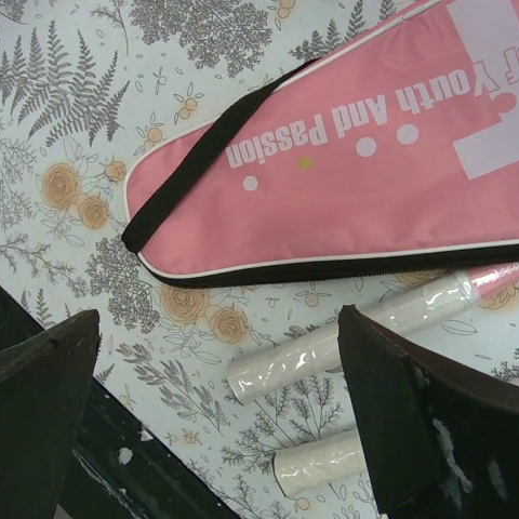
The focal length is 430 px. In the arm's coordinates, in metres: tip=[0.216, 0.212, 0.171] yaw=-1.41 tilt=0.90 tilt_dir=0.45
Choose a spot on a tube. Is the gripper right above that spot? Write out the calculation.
Tube: pixel (258, 373)
Spot straight below the gripper: (300, 287)
Offset right in the picture ≈ -0.023 m
Offset up in the picture ≈ -0.057 m
Picture right, in the arm's axes = (cos(yaw), sin(yaw)) = (cos(-1.41), sin(-1.41)) = (0.160, -0.987)
Picture up, in the arm's axes = (-sin(yaw), cos(yaw)) = (0.987, 0.160)
Move = offset right × picture right + offset up × picture up = -0.023 × (0.160, -0.987) + (-0.057) × (0.987, 0.160) = (-0.060, 0.014) m
New position = tip + move = (0.216, 0.212) + (-0.060, 0.014) = (0.156, 0.226) m
Distance to move = √((-0.060)² + 0.014²) = 0.062 m
Lined up (within 0.02 m)? 0.062 ≥ 0.02, so no
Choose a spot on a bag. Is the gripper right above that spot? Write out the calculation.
Bag: pixel (410, 150)
Spot straight below the gripper: (300, 287)
Offset right in the picture ≈ 0.070 m
Offset up in the picture ≈ 0.085 m
Picture right, in the arm's axes = (cos(yaw), sin(yaw)) = (cos(-1.41), sin(-1.41)) = (0.160, -0.987)
Picture up, in the arm's axes = (-sin(yaw), cos(yaw)) = (0.987, 0.160)
Move = offset right × picture right + offset up × picture up = 0.070 × (0.160, -0.987) + 0.085 × (0.987, 0.160) = (0.095, -0.055) m
New position = tip + move = (0.216, 0.212) + (0.095, -0.055) = (0.311, 0.157) m
Distance to move = √(0.095² + (-0.055)²) = 0.110 m
Lined up (within 0.02 m)? 0.110 ≥ 0.02, so no
